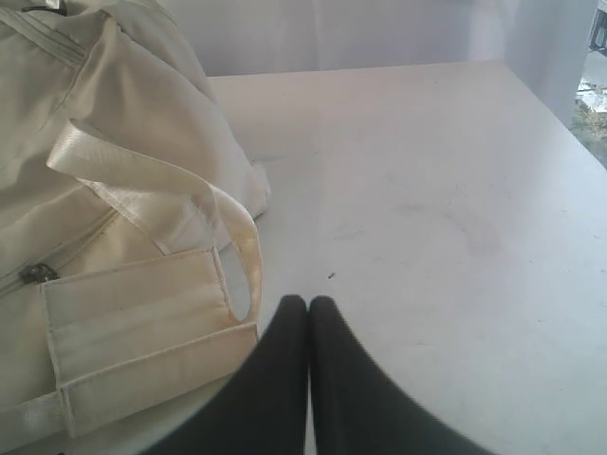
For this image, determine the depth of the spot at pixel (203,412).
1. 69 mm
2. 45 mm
1
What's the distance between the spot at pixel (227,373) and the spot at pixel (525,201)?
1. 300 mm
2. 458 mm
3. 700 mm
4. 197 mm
1
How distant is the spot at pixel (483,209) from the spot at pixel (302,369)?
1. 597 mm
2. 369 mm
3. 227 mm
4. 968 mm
2
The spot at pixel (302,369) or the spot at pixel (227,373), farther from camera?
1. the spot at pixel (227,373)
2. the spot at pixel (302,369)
1
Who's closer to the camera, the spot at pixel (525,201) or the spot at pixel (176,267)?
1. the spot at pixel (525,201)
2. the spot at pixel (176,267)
2
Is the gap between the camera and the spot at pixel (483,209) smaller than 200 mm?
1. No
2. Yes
1
